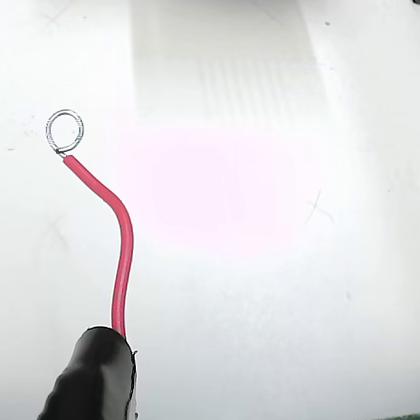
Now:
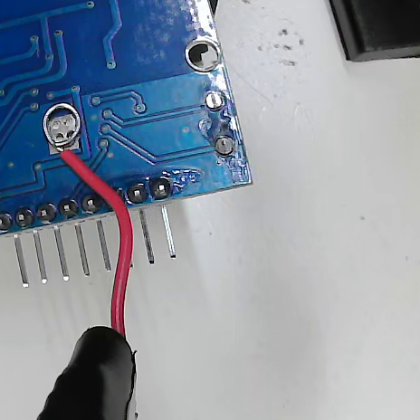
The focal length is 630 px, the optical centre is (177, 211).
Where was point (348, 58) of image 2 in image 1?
[414, 1]
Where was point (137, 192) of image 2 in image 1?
out of view
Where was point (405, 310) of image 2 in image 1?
out of view
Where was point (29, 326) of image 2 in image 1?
[192, 104]
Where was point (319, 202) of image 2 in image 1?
[401, 68]
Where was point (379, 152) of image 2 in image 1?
out of view
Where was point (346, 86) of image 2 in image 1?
[414, 15]
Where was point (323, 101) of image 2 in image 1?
[400, 19]
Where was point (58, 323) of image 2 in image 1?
[216, 105]
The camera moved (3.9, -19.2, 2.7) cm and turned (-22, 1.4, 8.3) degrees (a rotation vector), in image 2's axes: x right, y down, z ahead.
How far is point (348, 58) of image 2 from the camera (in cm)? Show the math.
Same point in image 1: (414, 1)
Lens distortion: too large to triangulate
Depth by eye ~ 22.1 cm
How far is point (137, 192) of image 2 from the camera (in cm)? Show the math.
Same point in image 1: out of view, so can't triangulate
Depth by eye ~ 13.6 cm
